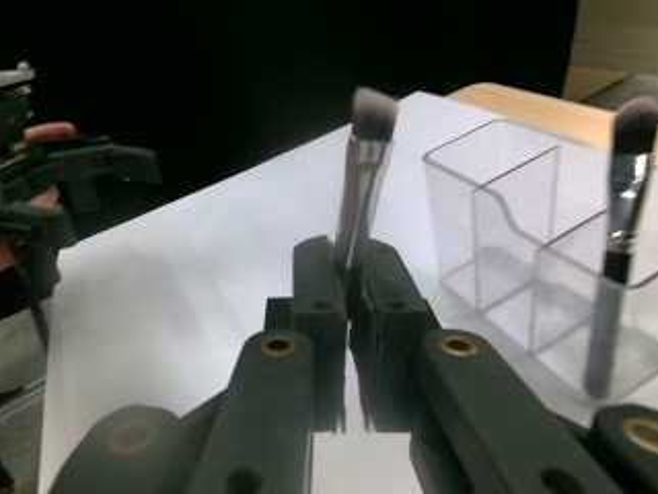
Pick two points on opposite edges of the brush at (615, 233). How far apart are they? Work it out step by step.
Real span ≈ 14.1 cm
Edges: (586, 389), (642, 96)
Apparent span = √((642 − 586)² + (389 − 96)²) = 298 px
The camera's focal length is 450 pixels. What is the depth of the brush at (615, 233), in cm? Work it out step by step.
Distance = focal length × real span / apparent span = 450 × 14.1 / 298 = 21.3 cm
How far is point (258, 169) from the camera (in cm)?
53.7
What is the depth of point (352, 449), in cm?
23.9
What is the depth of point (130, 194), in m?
0.826
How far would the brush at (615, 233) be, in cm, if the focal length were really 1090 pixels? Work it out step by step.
Distance = focal length × real span / apparent span = 1090 × 14.1 / 298 = 51.6 cm
